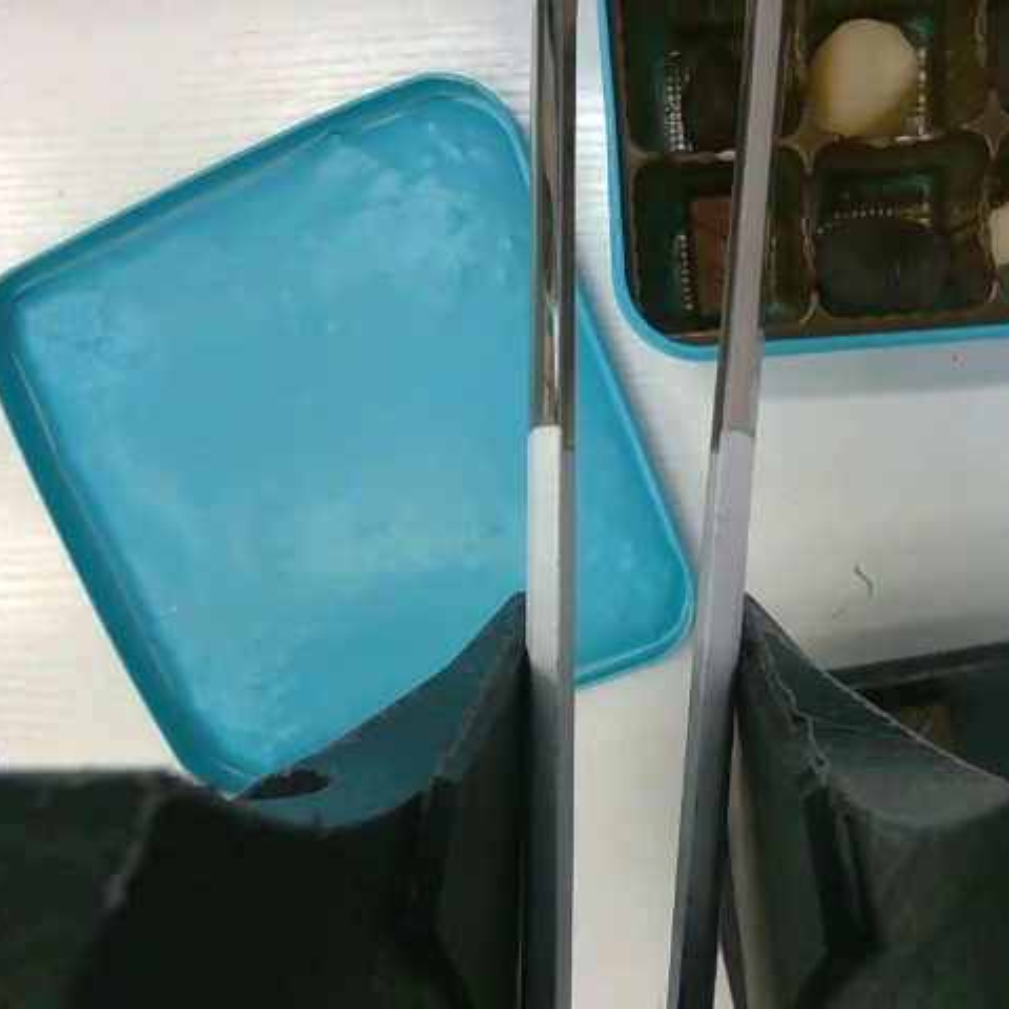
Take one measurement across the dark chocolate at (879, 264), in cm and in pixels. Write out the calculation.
Actual size ≈ 3.5 cm
Endpoints: (816, 264), (949, 264)
Size in the image = 949 - 816 = 133 px
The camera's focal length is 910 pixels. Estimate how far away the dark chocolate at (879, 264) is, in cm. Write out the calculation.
Depth = focal length × actual size / size in the image = 910 × 3.5 / 133 = 23.9 cm
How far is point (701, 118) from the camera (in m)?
0.244
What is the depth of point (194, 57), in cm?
26.9
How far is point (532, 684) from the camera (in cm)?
11.4
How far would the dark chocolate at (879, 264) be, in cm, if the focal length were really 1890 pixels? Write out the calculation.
Depth = focal length × actual size / size in the image = 1890 × 3.5 / 133 = 49.7 cm
